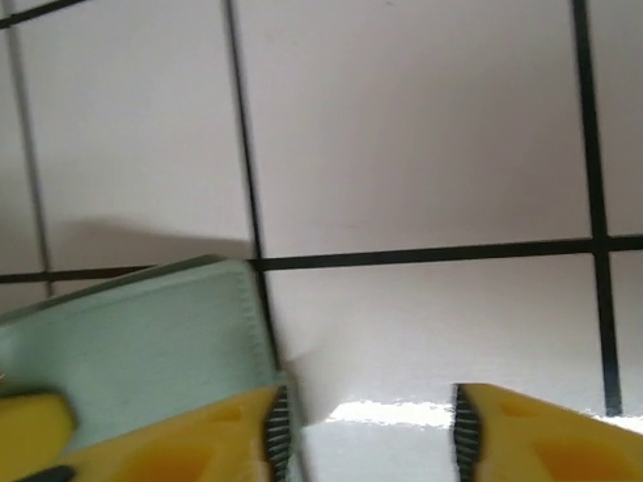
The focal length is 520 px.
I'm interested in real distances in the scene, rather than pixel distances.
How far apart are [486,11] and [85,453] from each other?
127 millimetres

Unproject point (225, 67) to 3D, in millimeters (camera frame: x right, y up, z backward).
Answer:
(-30, 55, -164)

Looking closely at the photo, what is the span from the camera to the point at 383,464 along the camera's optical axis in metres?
0.16

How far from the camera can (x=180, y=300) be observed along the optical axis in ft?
0.54

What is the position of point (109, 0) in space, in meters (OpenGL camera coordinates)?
(-0.074, 0.084, -0.181)

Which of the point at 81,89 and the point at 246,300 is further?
the point at 81,89

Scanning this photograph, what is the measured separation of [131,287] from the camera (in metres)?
0.16

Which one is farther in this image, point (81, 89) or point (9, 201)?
point (9, 201)

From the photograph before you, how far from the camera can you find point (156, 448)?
0.237 feet

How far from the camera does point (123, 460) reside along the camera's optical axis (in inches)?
2.70

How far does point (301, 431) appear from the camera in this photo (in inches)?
6.71

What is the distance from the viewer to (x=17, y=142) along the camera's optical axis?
0.691 ft

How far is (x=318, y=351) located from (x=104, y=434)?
0.236 feet

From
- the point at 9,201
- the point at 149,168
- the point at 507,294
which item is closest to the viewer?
the point at 507,294

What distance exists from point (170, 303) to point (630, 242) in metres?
0.13

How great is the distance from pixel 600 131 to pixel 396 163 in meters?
0.05

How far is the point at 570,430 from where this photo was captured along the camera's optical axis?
0.07 meters

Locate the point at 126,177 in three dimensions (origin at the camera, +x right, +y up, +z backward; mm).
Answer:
(-69, 23, -188)

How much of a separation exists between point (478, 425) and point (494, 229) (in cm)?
6.9

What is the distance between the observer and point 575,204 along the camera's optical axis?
0.411 feet

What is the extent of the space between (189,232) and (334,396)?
0.238ft

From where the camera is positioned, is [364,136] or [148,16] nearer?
[364,136]

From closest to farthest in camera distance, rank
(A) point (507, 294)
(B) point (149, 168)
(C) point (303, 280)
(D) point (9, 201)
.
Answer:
1. (A) point (507, 294)
2. (C) point (303, 280)
3. (B) point (149, 168)
4. (D) point (9, 201)
